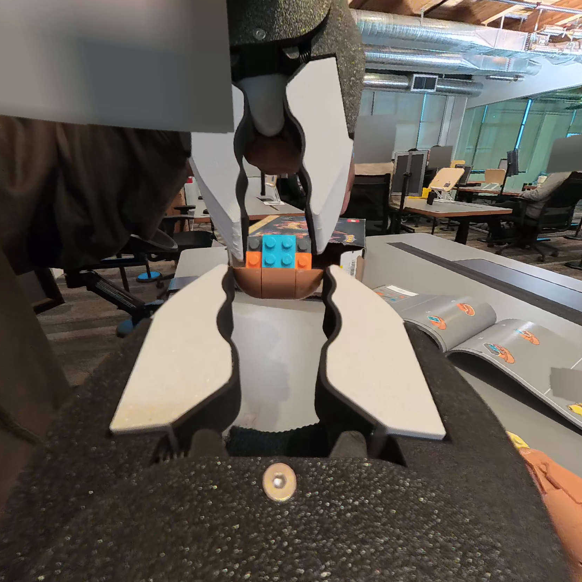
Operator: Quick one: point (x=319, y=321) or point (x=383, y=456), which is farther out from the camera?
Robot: Point (x=319, y=321) is more distant.
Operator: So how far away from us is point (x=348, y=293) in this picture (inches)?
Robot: About 4.3 inches from the camera.
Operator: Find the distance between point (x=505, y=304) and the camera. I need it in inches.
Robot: 18.3 inches or so.
